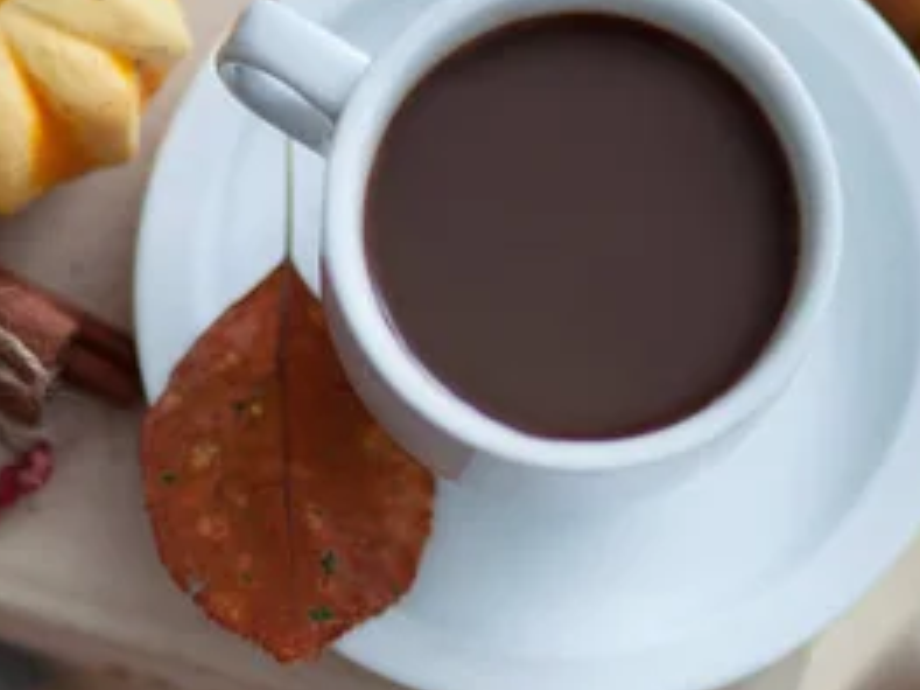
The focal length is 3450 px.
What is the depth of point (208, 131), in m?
0.611
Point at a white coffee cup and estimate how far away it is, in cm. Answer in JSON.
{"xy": [358, 124], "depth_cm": 55.4}
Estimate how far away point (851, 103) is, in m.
0.606
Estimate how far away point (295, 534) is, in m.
0.582
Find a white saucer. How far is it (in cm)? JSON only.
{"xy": [753, 495], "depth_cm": 60.7}
